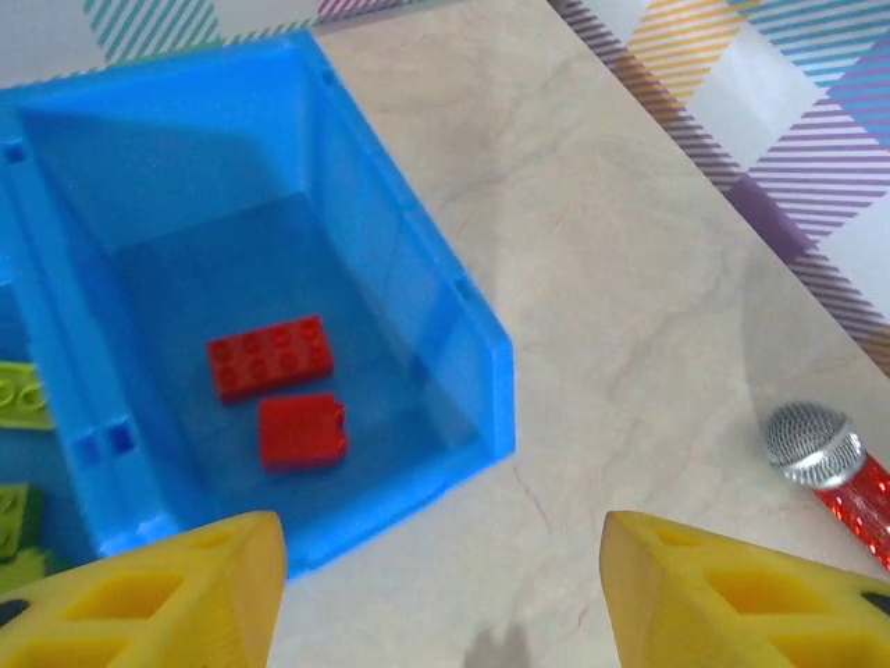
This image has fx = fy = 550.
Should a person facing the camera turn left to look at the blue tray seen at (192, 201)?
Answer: no
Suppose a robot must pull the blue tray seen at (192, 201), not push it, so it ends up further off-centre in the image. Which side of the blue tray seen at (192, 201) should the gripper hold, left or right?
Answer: left
